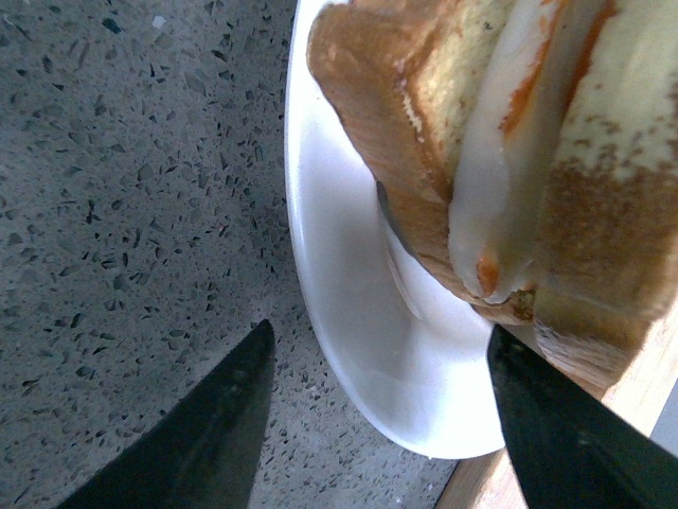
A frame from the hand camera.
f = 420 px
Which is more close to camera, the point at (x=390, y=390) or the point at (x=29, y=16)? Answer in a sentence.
The nearer to the camera, of the point at (x=390, y=390) and the point at (x=29, y=16), is the point at (x=29, y=16).

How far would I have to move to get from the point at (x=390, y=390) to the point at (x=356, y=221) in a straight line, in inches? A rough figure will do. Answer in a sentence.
The distance separating the point at (x=390, y=390) and the point at (x=356, y=221) is roughly 2 inches.

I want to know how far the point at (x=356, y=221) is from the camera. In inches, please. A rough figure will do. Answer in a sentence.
The range from the camera to the point at (x=356, y=221) is 4 inches.

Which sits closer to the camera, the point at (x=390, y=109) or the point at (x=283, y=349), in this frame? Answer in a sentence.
Of the point at (x=283, y=349) and the point at (x=390, y=109), the one nearer the lens is the point at (x=390, y=109).

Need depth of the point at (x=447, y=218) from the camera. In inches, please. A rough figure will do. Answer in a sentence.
The distance from the camera to the point at (x=447, y=218) is 3 inches.

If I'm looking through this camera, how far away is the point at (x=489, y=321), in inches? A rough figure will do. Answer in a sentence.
From the viewpoint of this photo, the point at (x=489, y=321) is 6 inches away.

